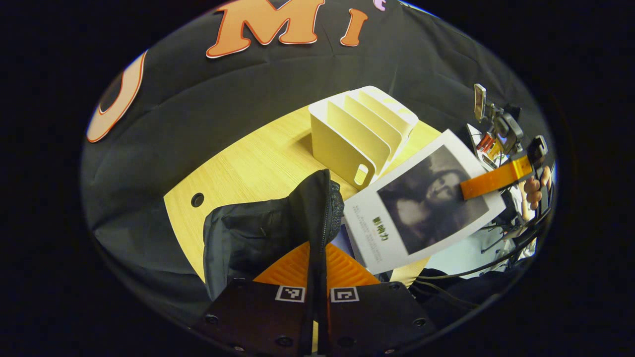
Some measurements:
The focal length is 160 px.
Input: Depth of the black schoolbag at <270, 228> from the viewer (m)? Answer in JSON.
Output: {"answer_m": 0.335}
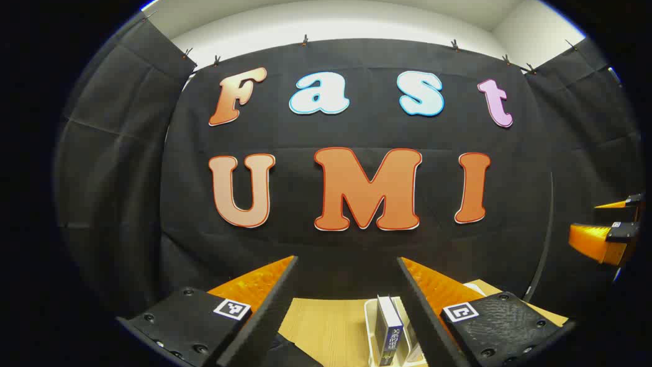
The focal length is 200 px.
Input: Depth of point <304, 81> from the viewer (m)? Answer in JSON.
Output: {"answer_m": 0.743}
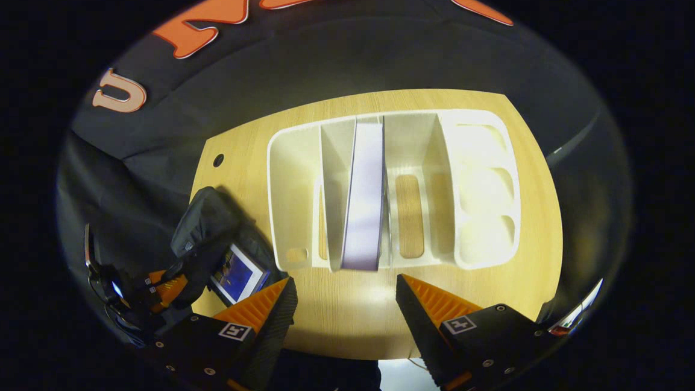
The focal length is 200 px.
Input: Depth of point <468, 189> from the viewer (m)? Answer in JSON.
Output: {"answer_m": 0.211}
